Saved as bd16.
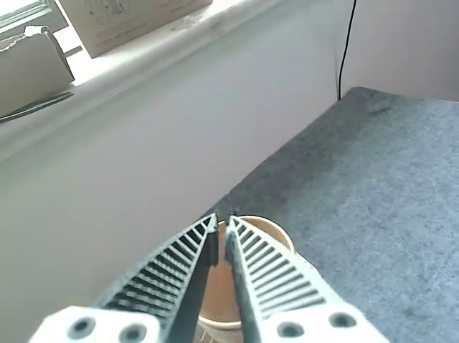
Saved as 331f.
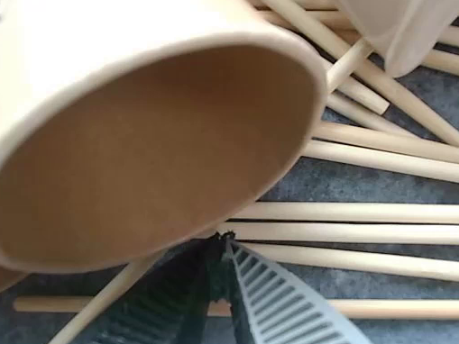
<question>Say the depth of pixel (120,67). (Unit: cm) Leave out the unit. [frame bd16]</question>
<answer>34.0</answer>
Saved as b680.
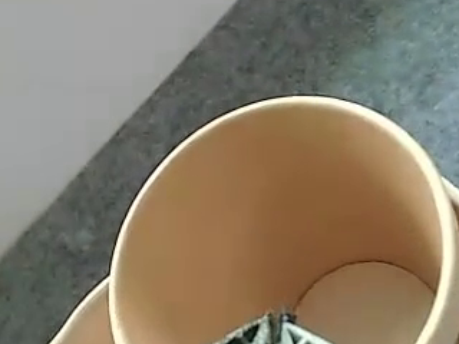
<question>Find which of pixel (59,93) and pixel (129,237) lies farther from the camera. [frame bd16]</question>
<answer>pixel (129,237)</answer>
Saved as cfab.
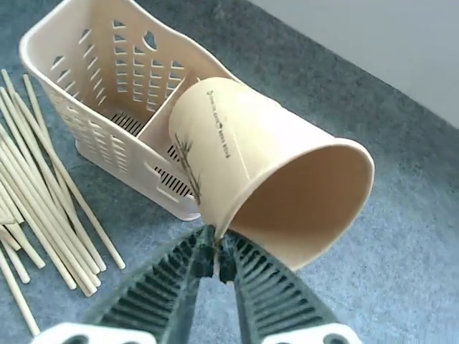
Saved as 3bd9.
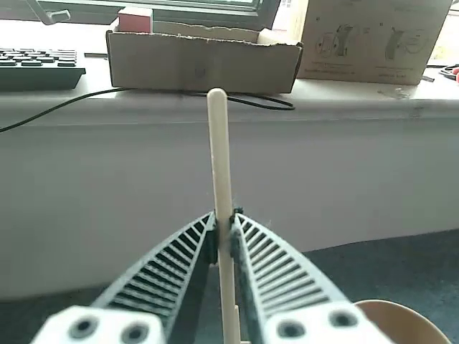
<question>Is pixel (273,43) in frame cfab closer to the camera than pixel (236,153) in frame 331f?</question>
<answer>Nope</answer>
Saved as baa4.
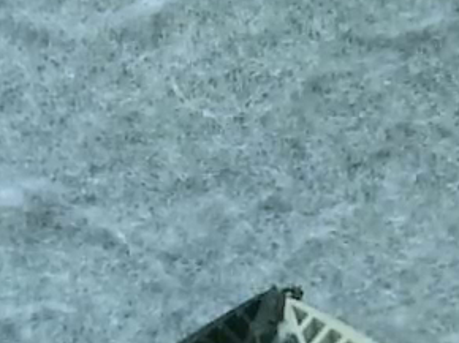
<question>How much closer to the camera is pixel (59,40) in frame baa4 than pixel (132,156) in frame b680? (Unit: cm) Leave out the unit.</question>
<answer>26.7</answer>
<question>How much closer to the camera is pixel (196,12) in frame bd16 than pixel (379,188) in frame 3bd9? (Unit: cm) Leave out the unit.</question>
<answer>10.2</answer>
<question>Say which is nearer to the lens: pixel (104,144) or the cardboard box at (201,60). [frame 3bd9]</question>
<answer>cardboard box at (201,60)</answer>
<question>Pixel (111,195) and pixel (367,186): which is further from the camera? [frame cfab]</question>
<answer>pixel (111,195)</answer>
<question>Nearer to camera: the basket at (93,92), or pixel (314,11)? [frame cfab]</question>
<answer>basket at (93,92)</answer>
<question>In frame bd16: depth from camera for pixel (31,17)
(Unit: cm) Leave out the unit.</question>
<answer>60.5</answer>
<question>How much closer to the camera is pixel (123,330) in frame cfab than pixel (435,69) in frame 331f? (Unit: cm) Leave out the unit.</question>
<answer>6.1</answer>
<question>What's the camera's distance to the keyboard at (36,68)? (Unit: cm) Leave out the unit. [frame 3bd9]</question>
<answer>26.8</answer>
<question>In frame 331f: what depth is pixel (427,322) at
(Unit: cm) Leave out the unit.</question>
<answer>12.6</answer>
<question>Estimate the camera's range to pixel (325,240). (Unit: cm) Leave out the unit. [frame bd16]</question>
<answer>42.0</answer>
